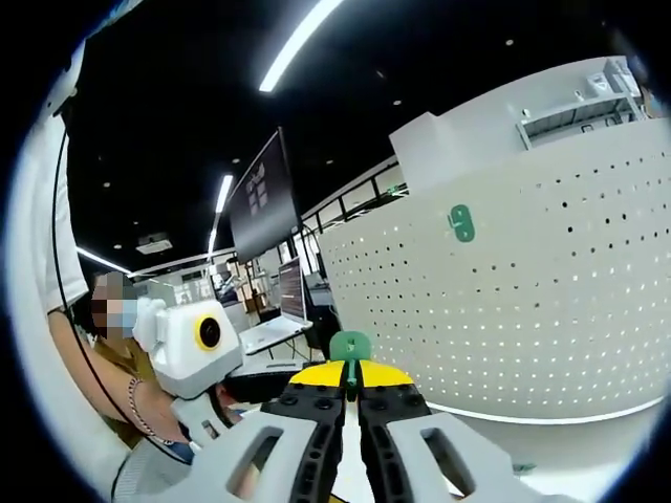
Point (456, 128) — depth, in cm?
215.4 cm.
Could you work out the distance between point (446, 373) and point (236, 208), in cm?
104.0 cm.
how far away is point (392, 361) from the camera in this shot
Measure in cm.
38.6 cm.
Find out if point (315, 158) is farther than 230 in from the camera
No.
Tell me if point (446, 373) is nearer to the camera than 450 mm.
Yes.
